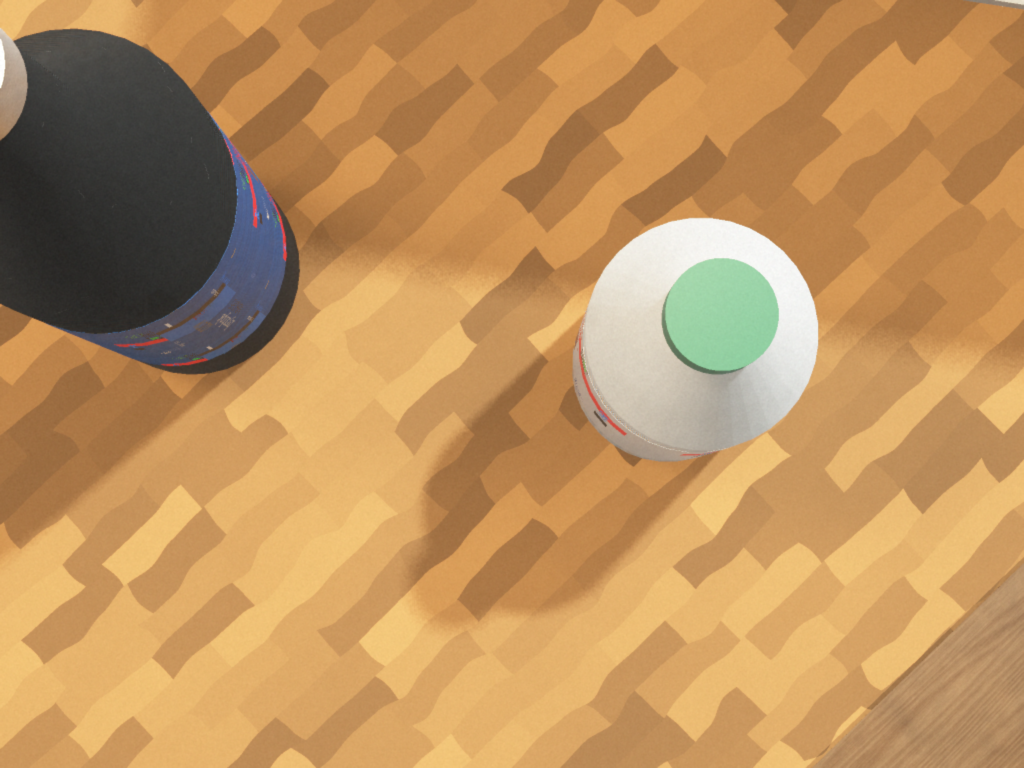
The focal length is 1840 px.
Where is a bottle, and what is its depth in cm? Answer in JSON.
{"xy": [694, 341], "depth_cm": 48.4}
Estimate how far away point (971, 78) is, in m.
0.66
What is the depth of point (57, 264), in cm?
44.7
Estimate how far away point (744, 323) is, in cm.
48.4
